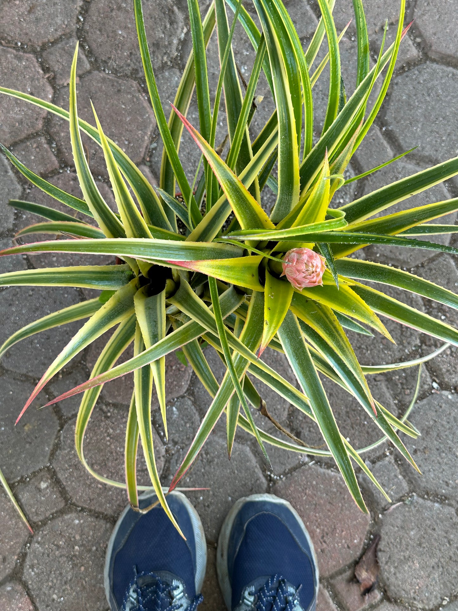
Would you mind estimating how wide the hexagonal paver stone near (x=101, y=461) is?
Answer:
11.9 cm.
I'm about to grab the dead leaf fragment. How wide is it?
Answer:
2.8 cm.
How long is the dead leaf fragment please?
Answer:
7.3 cm.
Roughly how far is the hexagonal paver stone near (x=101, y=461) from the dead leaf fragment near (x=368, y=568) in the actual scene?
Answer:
33.7 cm.
